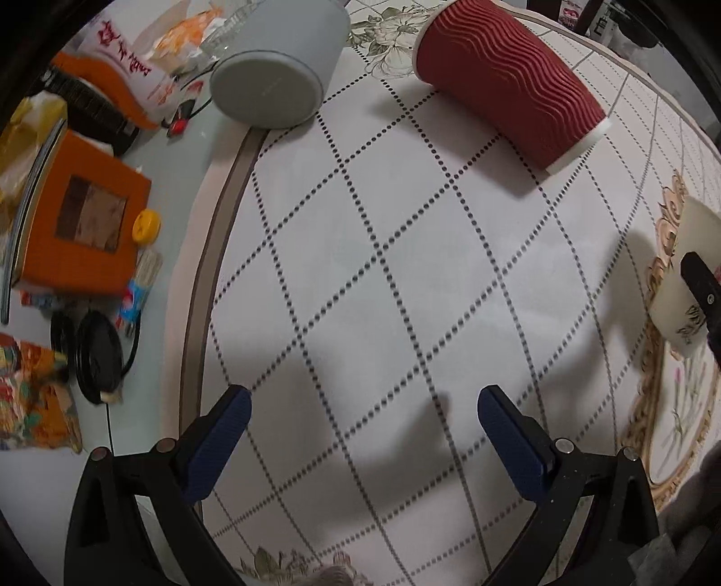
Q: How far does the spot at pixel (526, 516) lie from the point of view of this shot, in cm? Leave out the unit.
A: 11.9
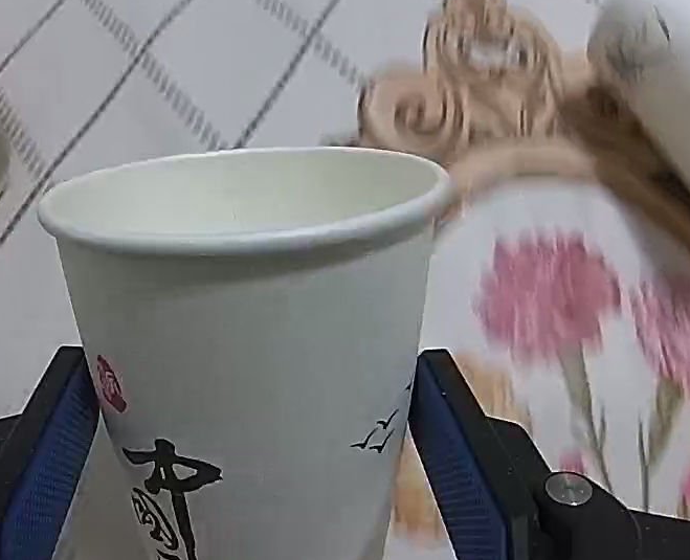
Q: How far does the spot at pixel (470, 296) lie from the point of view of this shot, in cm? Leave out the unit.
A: 19.9
